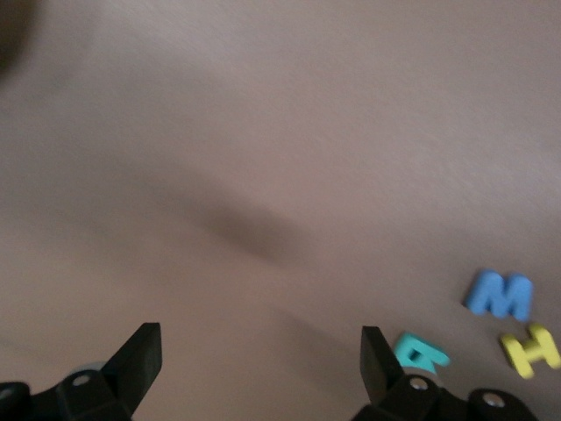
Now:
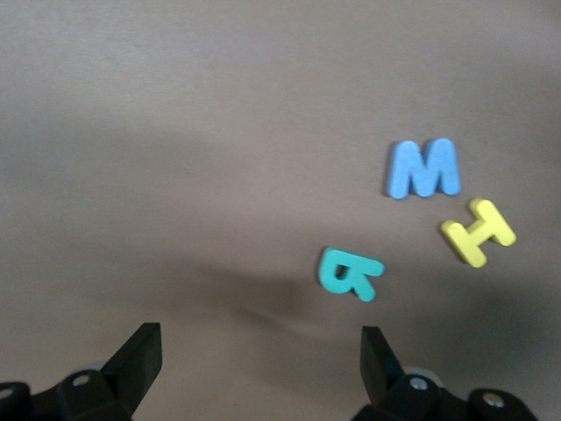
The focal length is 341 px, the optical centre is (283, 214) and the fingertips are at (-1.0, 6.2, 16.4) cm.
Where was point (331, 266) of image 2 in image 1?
[407, 349]
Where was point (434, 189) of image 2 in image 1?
[506, 313]
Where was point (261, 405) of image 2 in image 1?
out of view
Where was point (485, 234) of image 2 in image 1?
[537, 356]
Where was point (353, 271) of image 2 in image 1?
[424, 357]
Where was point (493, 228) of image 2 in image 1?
[545, 353]
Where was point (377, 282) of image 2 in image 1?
[441, 370]
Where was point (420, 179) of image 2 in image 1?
[496, 302]
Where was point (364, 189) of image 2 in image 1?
[448, 298]
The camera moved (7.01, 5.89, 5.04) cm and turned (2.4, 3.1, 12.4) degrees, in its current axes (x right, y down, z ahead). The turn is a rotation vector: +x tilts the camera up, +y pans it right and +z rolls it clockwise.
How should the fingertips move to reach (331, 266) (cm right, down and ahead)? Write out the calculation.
In image 1: (407, 349)
Lens distortion: small
Without the rotation = (407, 349) rotated by (-2.4, -3.1, -12.4) degrees = (416, 335)
Parallax in x = 416 - 331 = 85 px
Pixels from centre = 416 - 283 = 133 px
Depth = (focal length * move right - pixels from centre * move ahead) / parallax = (341 * 7.01 - 133 * 5.04) / 85 = (2390.41 - 670.32) / 85 = 1720.09 / 85 = 20.2 cm
Right of the camera = (x - centre x) * depth / focal length = (331 - 283) * 20.2 / 341 = 2.8 cm
Down from the camera = (y - centre y) * depth / focal length = (266 - 214) * 20.2 / 341 = 3.1 cm
From the fingertips = (right, down, depth) - fingertips = (2.8, 3.1, 20.2) - (-1.0, 6.2, 16.4) = (3.8, -3.1, 3.8) cm
Between the fingers? no
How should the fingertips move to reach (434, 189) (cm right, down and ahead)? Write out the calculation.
In image 1: (506, 313)
Lens distortion: small
Without the rotation = (506, 313) rotated by (-2.4, -3.1, -12.4) degrees = (500, 278)
Parallax in y = 278 - 189 = 89 px
Pixels from centre = 278 - 214 = 64 px
Depth = (focal length * move down - pixels from centre * move ahead) / parallax = (341 * 5.89 - 64 * 5.04) / 89 = (2008.49 - 322.56) / 89 = 1685.93 / 89 = 18.9 cm
Right of the camera = (x - centre x) * depth / focal length = (434 - 283) * 18.9 / 341 = 8.4 cm
Down from the camera = (y - centre y) * depth / focal length = (189 - 214) * 18.9 / 341 = -1.4 cm
From the fingertips = (right, down, depth) - fingertips = (8.4, -1.4, 18.9) - (-1.0, 6.2, 16.4) = (9.4, -7.6, 2.5) cm
Between the fingers? no
